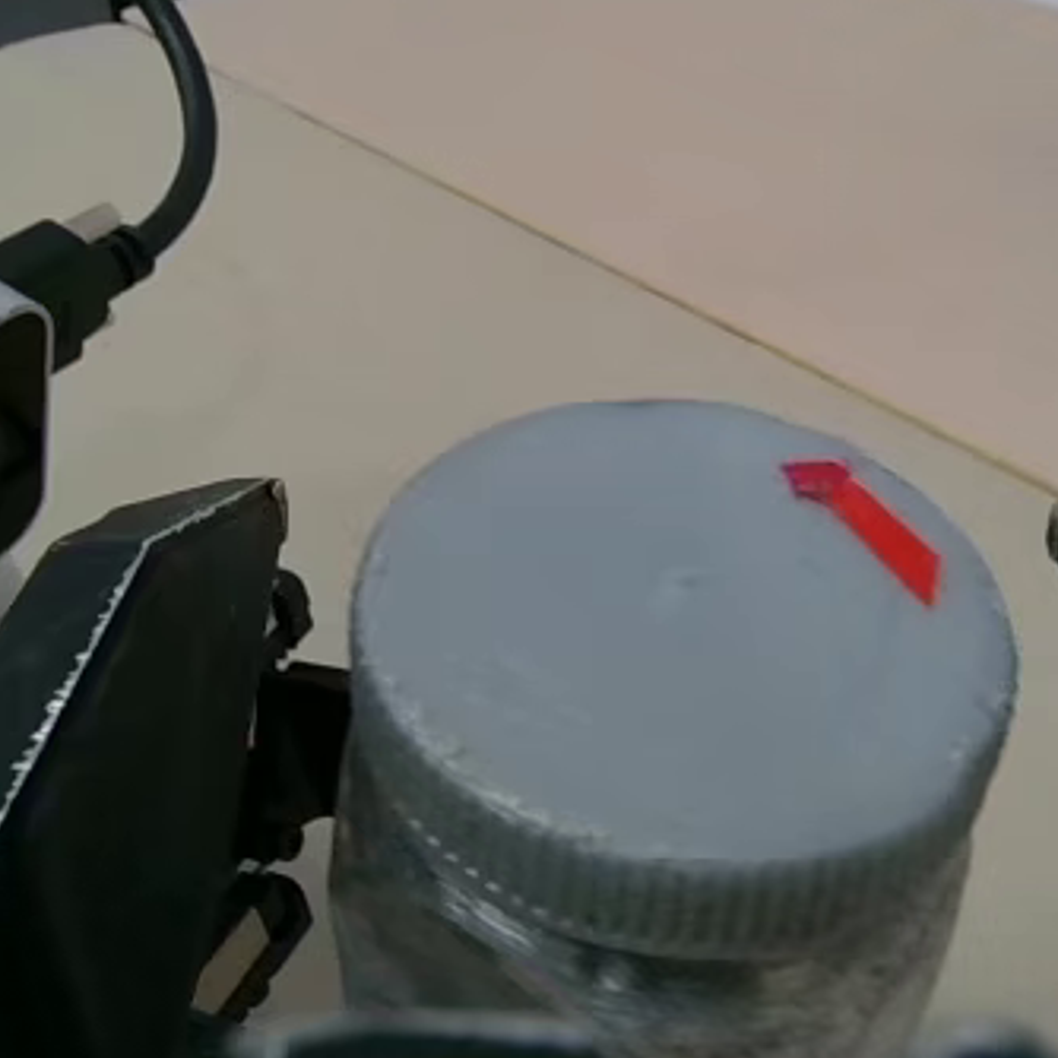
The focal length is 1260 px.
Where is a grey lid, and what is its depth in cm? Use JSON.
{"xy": [660, 711], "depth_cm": 7.9}
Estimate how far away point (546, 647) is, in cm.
8.3
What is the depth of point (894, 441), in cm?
35.0
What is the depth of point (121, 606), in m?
0.071
